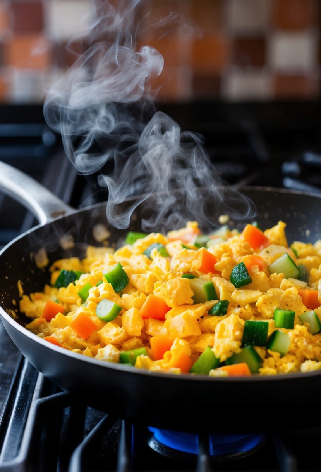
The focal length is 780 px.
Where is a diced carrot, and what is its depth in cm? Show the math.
Pixel: (237, 369)
Edge pixels: (218, 368), (250, 371)
Span in pixels = √((250 − 218)² + (371 − 368)²) = 32 px
Real span ≈ 1.9 cm
Distance from the camera = focal length × real span ÷ span in pixels = 780 × 1.9 ÷ 32 = 46.3 cm
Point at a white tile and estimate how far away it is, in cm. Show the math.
Pixel: (292, 51)
Edge pixels: (268, 51), (317, 50)
Span in pixels = √((317 − 268)² + (51 − 50)²) = 49 px
Real span ≈ 8.2 cm
Distance from the camera = focal length × real span ÷ span in pixels = 780 × 8.2 ÷ 49 = 130.5 cm
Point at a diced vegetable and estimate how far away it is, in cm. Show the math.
Pixel: (246, 358)
Edge pixels: (227, 358), (261, 360)
Span in pixels = √((261 − 227)² + (360 − 358)²) = 34 px
Real span ≈ 2.1 cm
Distance from the camera = focal length × real span ÷ span in pixels = 780 × 2.1 ÷ 34 = 48.2 cm
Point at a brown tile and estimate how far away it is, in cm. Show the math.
Pixel: (295, 86)
Edge pixels: (272, 85), (319, 86)
Span in pixels = √((319 − 272)² + (86 − 85)²) = 47 px
Real span ≈ 8.0 cm
Distance from the camera = focal length × real span ÷ span in pixels = 780 × 8.0 ÷ 47 = 132.8 cm
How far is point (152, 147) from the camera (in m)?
0.761
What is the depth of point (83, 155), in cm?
86.9
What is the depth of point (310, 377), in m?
0.412
